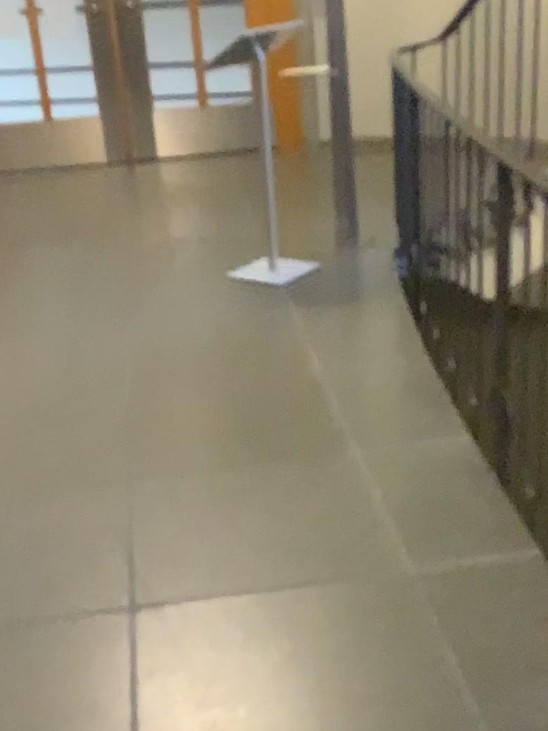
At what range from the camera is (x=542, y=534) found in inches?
106

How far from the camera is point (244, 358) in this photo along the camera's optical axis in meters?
4.09

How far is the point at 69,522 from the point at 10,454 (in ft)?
1.70

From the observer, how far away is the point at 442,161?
133 inches

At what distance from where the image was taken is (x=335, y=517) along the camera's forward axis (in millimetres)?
2970

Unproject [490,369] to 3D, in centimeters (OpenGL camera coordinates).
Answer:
(62, -1, -323)

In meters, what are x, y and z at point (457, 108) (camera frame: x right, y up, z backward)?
(0.74, 1.03, -4.50)

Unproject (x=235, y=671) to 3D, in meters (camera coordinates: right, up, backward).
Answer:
(-0.08, -0.66, -2.39)

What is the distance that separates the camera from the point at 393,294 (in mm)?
4655

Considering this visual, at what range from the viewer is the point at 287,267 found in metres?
5.00

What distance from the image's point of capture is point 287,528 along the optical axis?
2.94 m

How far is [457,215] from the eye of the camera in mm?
3343

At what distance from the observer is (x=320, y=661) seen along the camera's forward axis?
7.89 feet
